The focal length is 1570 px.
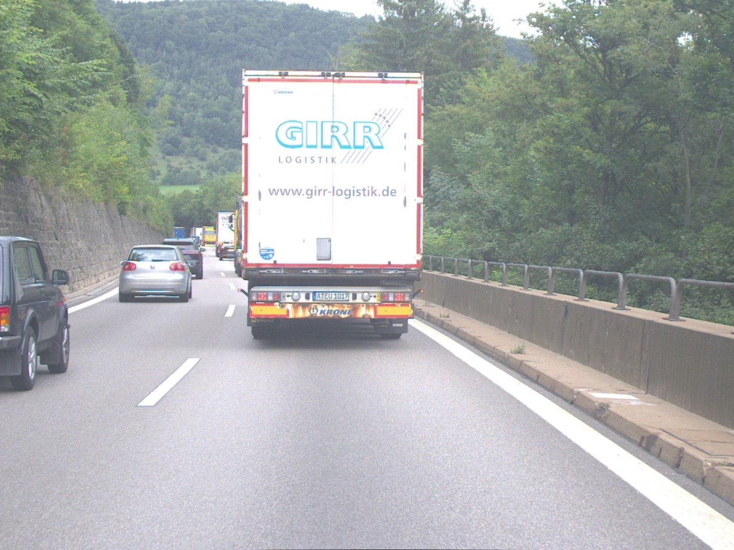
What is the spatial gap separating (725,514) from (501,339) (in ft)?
46.3

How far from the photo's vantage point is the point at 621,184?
41.3 m

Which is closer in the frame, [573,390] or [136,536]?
[136,536]

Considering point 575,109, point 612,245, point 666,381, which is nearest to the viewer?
point 666,381

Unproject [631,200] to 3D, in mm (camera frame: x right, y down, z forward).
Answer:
(7291, -2041, 43250)

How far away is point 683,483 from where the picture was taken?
10344mm

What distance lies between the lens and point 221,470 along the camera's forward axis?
10.7m

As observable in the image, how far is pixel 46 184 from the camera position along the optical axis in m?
41.5

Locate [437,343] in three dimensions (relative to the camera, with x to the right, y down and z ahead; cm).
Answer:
(111, 106, 2457)

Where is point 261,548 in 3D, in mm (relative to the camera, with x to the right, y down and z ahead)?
(-535, 1378, 7968)

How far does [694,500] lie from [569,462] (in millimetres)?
1670

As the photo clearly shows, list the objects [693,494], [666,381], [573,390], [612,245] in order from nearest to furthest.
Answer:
1. [693,494]
2. [666,381]
3. [573,390]
4. [612,245]

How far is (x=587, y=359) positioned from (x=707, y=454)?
8244 mm

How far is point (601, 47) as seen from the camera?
40521mm

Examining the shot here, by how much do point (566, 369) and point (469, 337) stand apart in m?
8.06

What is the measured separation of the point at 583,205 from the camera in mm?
47732

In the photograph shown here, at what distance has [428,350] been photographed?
74.9ft

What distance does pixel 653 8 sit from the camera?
36.3 meters

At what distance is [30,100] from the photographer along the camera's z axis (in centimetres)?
3748

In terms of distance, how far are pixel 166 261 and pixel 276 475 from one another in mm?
28275

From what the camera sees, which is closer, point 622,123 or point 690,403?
point 690,403

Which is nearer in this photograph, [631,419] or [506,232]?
[631,419]

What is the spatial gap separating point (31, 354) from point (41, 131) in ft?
75.2
